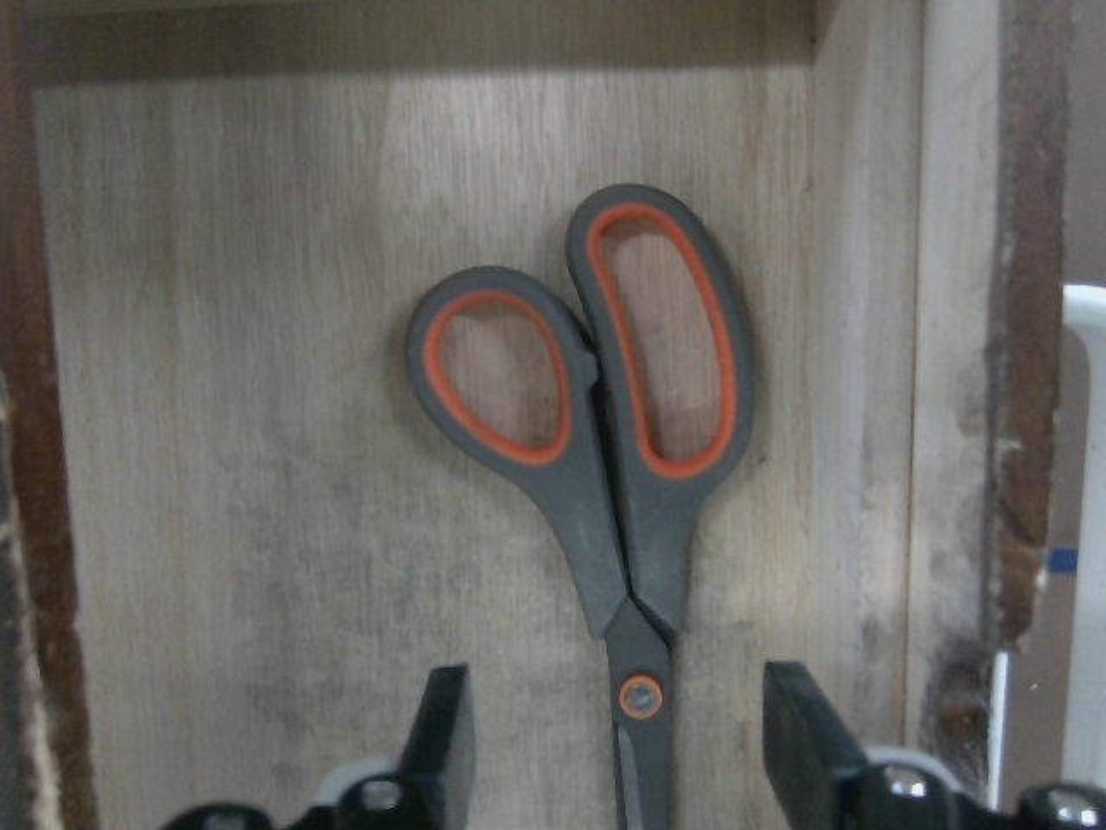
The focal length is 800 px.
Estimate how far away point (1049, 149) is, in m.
0.12
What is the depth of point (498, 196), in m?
0.19
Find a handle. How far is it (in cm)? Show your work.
Position in the image: (662, 491)
Edge pixels: (610, 415), (753, 387)
Size in the image = √((753 - 610)² + (415 - 387)²) = 146 px
Real size ≈ 3.4 cm
Distance from the camera = focal length · real size / size in the image = 800 · 3.4 / 146 = 18.6 cm
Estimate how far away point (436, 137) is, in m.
0.19
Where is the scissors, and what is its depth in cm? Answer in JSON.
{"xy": [619, 505], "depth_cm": 18.7}
